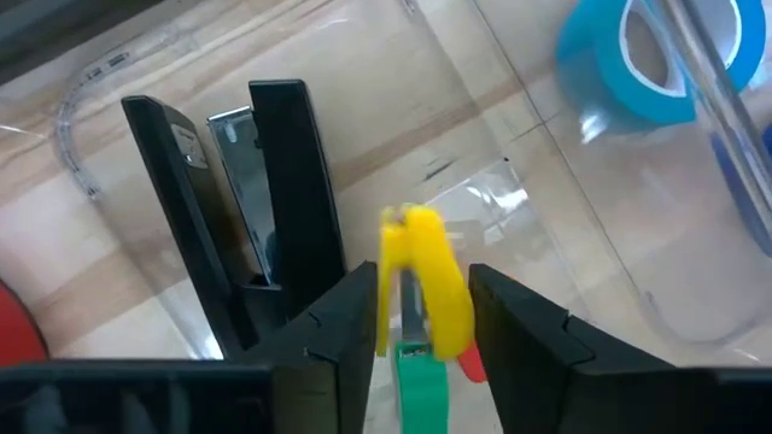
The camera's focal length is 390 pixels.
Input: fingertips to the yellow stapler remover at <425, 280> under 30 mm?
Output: Yes.
